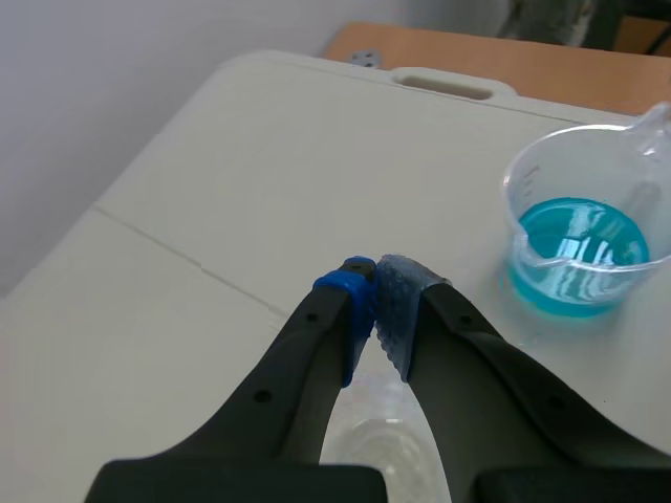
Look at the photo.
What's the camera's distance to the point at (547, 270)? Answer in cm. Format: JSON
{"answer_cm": 21.9}
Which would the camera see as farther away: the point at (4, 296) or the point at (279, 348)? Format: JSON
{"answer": "point at (4, 296)"}
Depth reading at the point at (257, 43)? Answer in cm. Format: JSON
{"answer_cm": 72.1}
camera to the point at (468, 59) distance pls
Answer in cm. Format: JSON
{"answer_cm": 74.8}
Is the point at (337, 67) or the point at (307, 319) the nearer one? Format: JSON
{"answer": "point at (307, 319)"}
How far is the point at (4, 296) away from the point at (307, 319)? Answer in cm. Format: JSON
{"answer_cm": 62.0}
